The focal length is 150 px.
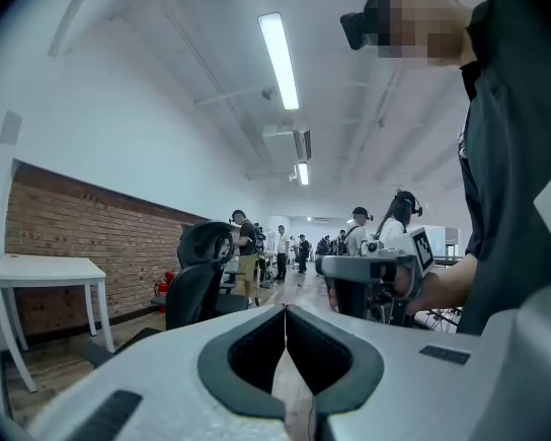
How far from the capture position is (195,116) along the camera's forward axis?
6.929ft

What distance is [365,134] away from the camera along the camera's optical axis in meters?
2.808

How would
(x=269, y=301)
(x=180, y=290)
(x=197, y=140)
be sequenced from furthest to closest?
(x=269, y=301)
(x=197, y=140)
(x=180, y=290)

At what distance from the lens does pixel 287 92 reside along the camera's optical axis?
1633mm

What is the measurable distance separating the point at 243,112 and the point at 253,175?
1864 millimetres

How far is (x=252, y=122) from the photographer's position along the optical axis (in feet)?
8.956

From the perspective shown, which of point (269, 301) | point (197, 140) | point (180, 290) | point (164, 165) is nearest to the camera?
point (180, 290)

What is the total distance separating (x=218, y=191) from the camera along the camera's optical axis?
3.036 m

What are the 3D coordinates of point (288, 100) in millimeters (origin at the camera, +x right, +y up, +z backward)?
(148, 1602, -1764)

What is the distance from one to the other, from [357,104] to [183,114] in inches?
112.18

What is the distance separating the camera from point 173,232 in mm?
2077

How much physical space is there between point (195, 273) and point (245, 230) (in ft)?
6.281

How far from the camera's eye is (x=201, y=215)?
2580 mm

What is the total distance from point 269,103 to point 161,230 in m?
2.610

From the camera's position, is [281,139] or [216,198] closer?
[281,139]

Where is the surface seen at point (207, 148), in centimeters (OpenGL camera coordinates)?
(-124.1, 130.7, -254.6)

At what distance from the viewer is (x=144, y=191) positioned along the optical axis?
1511 mm

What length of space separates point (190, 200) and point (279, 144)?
1785 mm

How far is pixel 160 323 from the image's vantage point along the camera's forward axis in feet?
4.540

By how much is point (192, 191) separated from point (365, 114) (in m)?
3.356

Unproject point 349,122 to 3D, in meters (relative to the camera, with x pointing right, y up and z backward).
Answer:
(1.467, 2.011, -2.611)

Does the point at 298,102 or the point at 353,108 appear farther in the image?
the point at 353,108

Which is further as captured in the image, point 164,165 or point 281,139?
point 281,139
